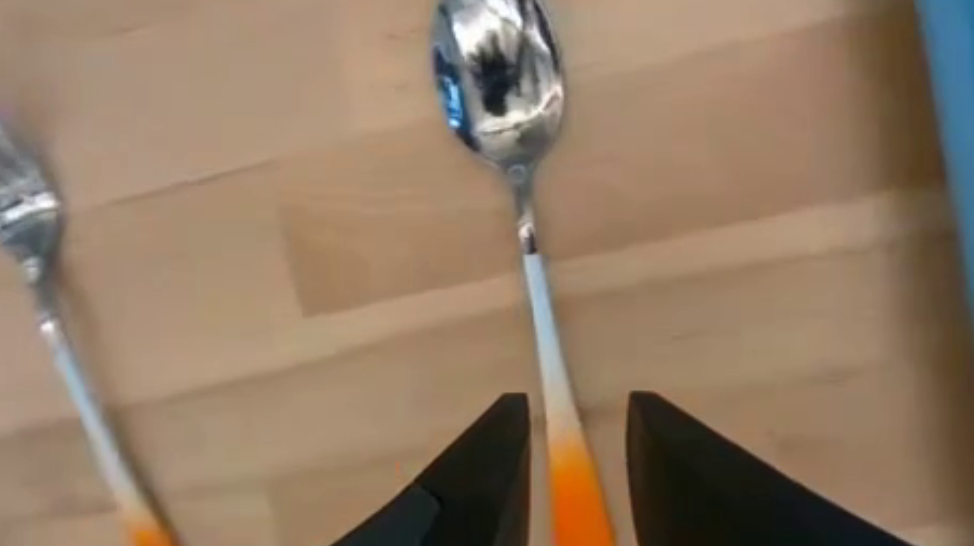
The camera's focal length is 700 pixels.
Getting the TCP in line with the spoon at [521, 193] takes 0.6 centimetres to the left and 1.8 centimetres up.
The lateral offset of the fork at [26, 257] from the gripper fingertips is 15.7 centimetres to the left.
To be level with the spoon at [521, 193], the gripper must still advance 9.8 centimetres.
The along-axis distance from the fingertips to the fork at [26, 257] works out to 10.7 centimetres.
